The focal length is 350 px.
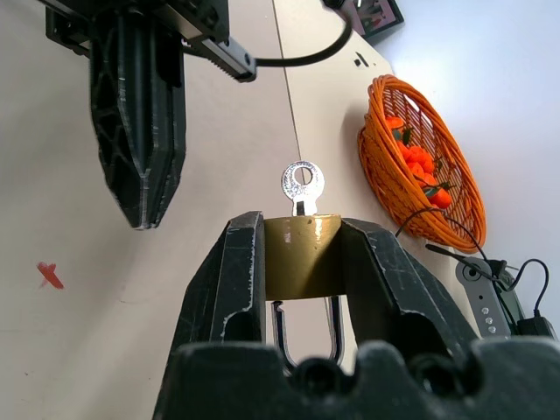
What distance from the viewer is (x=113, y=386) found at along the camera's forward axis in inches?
6.82

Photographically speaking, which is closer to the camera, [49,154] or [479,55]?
[49,154]

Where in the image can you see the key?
[303, 185]

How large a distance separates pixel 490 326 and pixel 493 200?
25.3cm

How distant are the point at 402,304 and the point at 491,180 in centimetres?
61.4

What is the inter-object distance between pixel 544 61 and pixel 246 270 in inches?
28.61

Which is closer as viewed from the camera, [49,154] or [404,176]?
[49,154]

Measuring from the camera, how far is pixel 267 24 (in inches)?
17.36

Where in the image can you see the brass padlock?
[303,259]

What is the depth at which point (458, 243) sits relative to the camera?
0.416m

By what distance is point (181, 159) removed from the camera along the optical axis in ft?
0.400

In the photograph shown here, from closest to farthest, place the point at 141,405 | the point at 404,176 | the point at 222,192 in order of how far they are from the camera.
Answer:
the point at 141,405 < the point at 222,192 < the point at 404,176

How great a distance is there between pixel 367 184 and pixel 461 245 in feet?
0.449

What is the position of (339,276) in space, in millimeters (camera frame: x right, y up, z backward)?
(17, -19, -97)

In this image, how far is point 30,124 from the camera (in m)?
0.193

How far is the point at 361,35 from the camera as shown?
79.0 centimetres

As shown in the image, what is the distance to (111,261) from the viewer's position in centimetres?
19.7

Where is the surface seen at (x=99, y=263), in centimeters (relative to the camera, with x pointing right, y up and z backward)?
(-9.9, -3.0, -19.2)

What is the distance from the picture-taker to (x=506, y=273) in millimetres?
450
